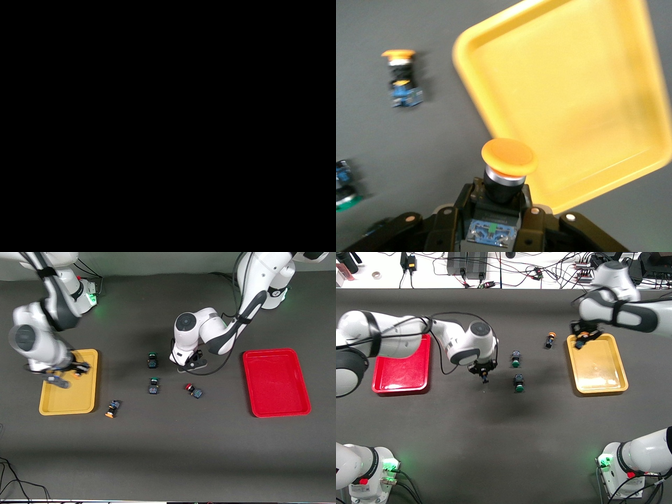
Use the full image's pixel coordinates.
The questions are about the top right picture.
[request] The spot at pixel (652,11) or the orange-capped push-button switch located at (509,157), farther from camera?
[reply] In terms of distance to the camera, between the spot at pixel (652,11) and the orange-capped push-button switch located at (509,157) the larger belongs to the spot at pixel (652,11).
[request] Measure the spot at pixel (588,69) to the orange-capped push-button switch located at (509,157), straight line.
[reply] Between the spot at pixel (588,69) and the orange-capped push-button switch located at (509,157), the distance is 25.3 cm.
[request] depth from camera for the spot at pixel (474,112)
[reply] The distance between the camera and the spot at pixel (474,112) comes out to 33.1 cm.
